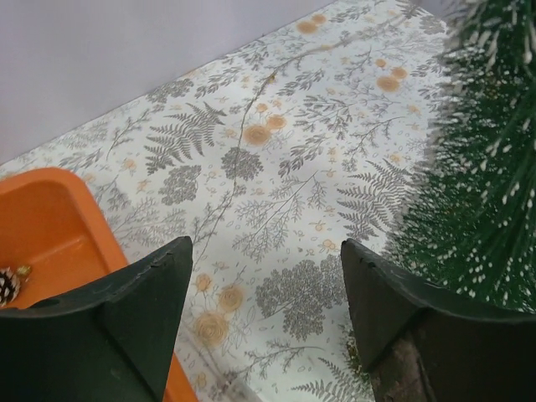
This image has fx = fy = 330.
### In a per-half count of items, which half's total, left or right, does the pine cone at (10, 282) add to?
left

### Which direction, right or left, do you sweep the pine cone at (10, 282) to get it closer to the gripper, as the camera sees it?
right

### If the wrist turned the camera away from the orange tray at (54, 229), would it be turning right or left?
right

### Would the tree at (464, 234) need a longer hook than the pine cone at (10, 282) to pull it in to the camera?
no

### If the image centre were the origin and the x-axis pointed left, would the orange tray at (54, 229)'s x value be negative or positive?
positive

